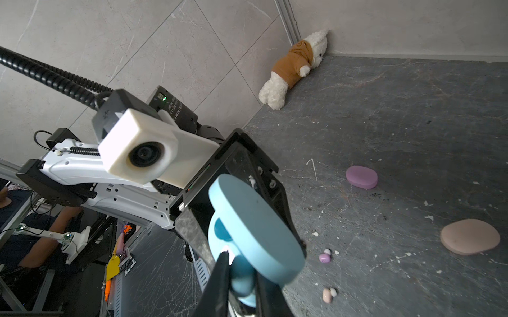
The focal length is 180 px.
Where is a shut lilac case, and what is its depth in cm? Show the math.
Location: (361, 176)
Edge pixels: (359, 187), (364, 167)
Apparent size = √((364 - 359)² + (187 - 167)²) = 21 px
Physical size ≈ 4.4 cm
Depth = focal length · physical size / apparent size = 180 · 4.4 / 21 = 37.7 cm
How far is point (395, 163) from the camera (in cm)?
38.3
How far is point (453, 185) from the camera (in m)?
0.32
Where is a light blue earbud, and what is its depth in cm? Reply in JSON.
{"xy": [241, 274], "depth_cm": 7.8}
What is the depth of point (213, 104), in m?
0.75
